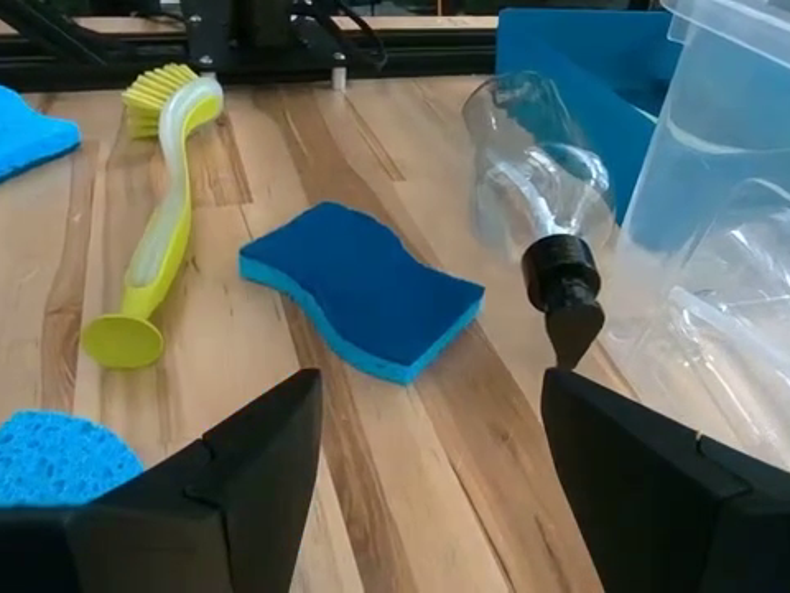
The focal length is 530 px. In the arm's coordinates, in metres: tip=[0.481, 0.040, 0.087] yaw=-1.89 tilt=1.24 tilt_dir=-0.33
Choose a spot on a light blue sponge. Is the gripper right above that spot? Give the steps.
Light blue sponge: at (53, 460)
Going straight down, the gripper lands at: (415, 578)
Offset right in the picture ≈ -0.116 m
Offset up in the picture ≈ 0.023 m
Picture right, in the arm's axes = (cos(yaw), sin(yaw)) = (cos(-1.89), sin(-1.89)) = (-0.314, -0.949)
Picture up, in the arm's axes = (-sin(yaw), cos(yaw)) = (0.949, -0.314)
Move = offset right × picture right + offset up × picture up = -0.116 × (-0.314, -0.949) + 0.023 × (0.949, -0.314) = (0.058, 0.103) m
Goal = tip + move = (0.481, 0.040) + (0.058, 0.103) = (0.539, 0.143) m
Length of the move = √(0.058² + 0.103²) = 0.118 m
Lined up (within 0.02 m)? 0.118 ≥ 0.02, so no
